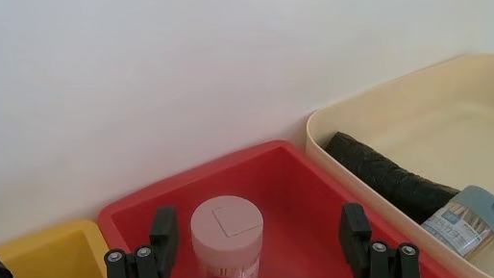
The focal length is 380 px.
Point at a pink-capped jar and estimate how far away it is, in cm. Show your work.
Location: (227, 260)
Endpoints: (194, 252), (262, 241)
Span in pixels = sqrt((262 - 194)**2 + (252 - 241)**2) = 69 px
Physical span ~ 4.7 cm
Distance from the camera = focal length * physical span / span in pixels = 380 * 4.7 / 69 = 25.9 cm
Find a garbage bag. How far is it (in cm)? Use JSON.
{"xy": [392, 177], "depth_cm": 35.1}
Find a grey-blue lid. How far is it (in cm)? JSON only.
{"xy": [493, 210], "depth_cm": 28.5}
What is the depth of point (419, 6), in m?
0.408
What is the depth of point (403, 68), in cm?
45.5
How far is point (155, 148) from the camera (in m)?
0.291
